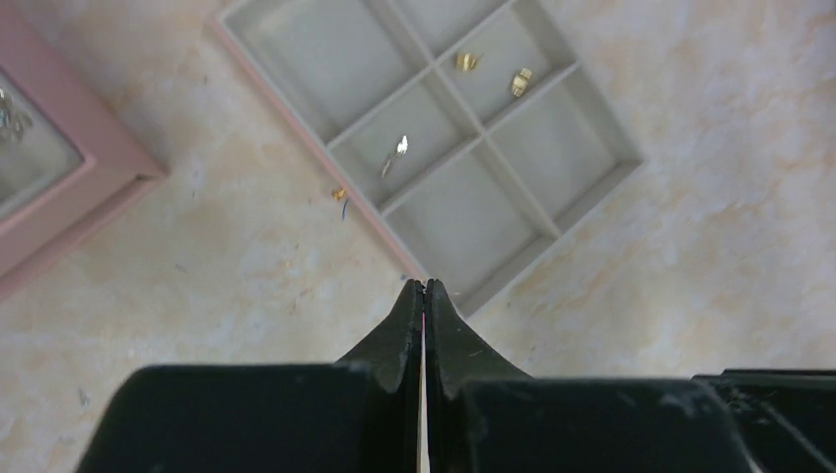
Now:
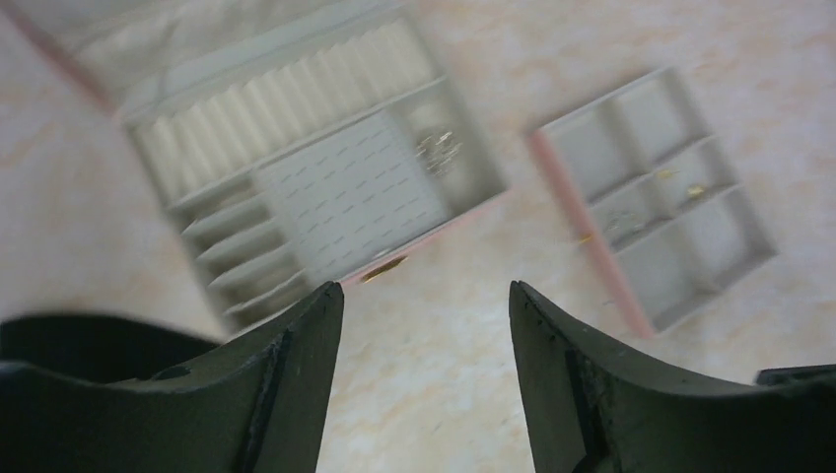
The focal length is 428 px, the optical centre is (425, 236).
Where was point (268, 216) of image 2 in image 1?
out of view
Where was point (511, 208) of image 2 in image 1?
[215, 165]
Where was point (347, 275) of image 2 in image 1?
out of view
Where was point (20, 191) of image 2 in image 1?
out of view
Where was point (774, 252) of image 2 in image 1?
[640, 158]
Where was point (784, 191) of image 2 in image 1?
[659, 59]
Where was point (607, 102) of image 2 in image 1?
out of view
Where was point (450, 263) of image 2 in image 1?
[129, 272]
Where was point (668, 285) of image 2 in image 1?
[492, 233]
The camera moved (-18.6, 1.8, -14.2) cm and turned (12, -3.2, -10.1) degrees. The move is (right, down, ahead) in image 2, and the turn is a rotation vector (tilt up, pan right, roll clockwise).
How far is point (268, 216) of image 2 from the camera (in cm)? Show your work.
Same point in image 1: out of view, so can't triangulate
Estimated depth: about 29.8 cm
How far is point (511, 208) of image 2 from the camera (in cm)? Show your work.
Same point in image 1: (215, 165)
Lens distortion: small
Without the rotation = (215, 165) rotated by (-12, 3.2, 10.1) degrees = (255, 223)
Disparity in x = 255 - 511 = -256 px
Pixels from centre = 255 - 425 = -170 px
Depth = (focal length * move right - pixels from centre * move ahead) / disparity = (428 * (-18.6) - (-170) * (-14.2)) / (-256) = (-7960.8 - 2414) / (-256) = -10374.8 / (-256) = 40.5 cm
